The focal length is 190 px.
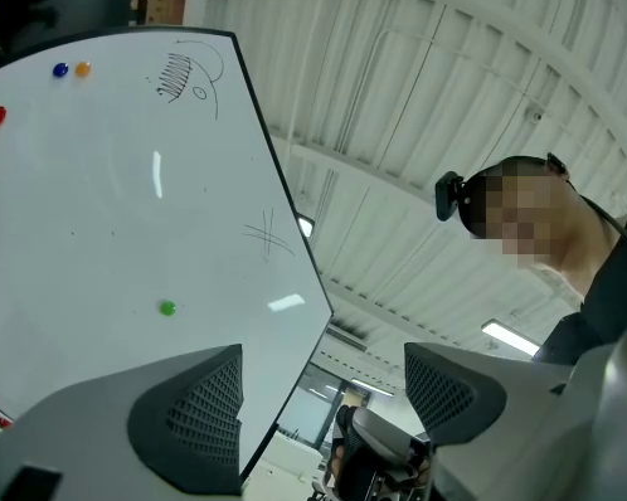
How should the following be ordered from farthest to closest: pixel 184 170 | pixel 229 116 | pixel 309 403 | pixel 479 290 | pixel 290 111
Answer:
pixel 309 403, pixel 479 290, pixel 290 111, pixel 229 116, pixel 184 170

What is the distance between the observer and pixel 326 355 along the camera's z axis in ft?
15.004

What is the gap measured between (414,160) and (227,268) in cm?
153.7

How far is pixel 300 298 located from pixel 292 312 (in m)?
0.063

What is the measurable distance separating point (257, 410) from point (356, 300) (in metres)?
2.317

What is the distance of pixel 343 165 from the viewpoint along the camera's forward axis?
148.0 cm

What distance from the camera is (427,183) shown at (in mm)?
1371

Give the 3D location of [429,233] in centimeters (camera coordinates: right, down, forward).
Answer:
(110.7, -16.7, 161.8)

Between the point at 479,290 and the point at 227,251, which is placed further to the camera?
the point at 479,290

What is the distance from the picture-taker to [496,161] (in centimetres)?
98.2

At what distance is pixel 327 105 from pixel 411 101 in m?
0.653

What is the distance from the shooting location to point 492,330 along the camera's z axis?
1.398 metres

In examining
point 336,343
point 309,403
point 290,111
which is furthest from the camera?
point 309,403

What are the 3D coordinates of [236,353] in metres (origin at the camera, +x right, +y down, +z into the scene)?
(-0.036, 0.046, 0.077)

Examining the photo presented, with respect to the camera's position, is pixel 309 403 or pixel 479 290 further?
pixel 309 403

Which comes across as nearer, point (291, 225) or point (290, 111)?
point (291, 225)

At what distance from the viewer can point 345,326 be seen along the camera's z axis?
11.011ft

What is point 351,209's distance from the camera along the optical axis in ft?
6.175

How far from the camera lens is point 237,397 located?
74mm

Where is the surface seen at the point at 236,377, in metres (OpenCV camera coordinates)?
(-0.036, 0.058, 0.075)

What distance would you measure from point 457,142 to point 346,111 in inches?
35.04

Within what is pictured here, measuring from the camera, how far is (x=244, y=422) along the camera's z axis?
481 mm

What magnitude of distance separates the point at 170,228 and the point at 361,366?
5.111 meters
